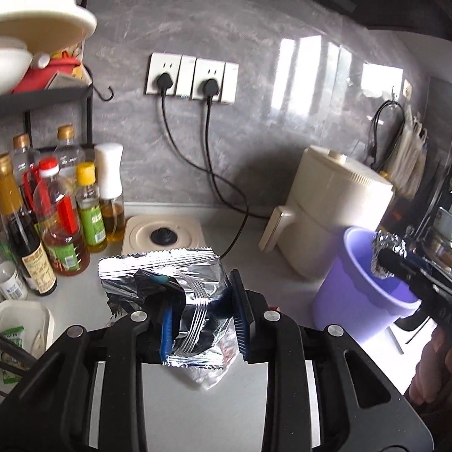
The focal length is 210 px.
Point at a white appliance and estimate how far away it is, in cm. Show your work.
Pixel: (146, 233)
Edges: (124, 235), (201, 227)
Apparent size = sqrt((201 - 124)^2 + (235 - 227)^2) = 77 px
Real size ≈ 17.3 cm
Distance from the camera = focal length * real size / apparent size = 210 * 17.3 / 77 = 47.2 cm
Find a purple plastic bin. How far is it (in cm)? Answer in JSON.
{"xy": [364, 303], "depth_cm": 21.8}
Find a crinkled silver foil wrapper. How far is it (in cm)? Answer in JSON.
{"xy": [384, 240], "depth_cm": 14.4}
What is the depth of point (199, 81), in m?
0.350
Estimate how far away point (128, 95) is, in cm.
34.8
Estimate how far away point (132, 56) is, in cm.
30.0
